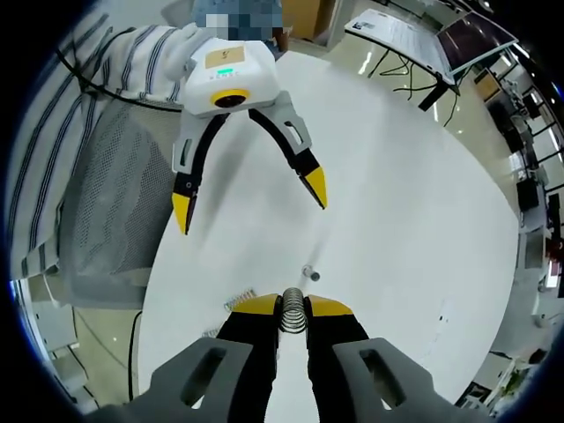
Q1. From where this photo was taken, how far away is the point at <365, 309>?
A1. about 26 cm

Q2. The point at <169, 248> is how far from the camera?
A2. about 26 cm

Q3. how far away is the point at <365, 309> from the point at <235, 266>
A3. about 22 cm

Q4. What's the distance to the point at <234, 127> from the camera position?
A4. about 30 cm

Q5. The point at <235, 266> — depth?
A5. about 26 cm

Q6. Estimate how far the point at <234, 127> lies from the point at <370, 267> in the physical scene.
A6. about 34 cm

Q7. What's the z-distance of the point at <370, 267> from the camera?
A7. about 28 cm

